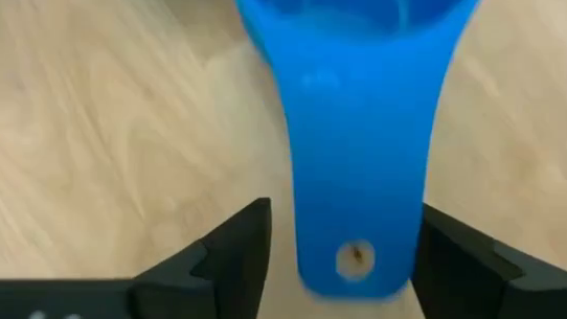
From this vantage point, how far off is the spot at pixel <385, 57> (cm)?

Around 6.9 cm.

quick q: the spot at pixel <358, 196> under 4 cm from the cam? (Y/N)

N.

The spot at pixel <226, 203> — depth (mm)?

Around 122 mm.

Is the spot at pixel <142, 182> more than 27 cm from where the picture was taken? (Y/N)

N.

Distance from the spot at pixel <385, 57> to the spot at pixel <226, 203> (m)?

Around 0.077 m.

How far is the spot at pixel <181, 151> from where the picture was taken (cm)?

Around 12.6 cm.

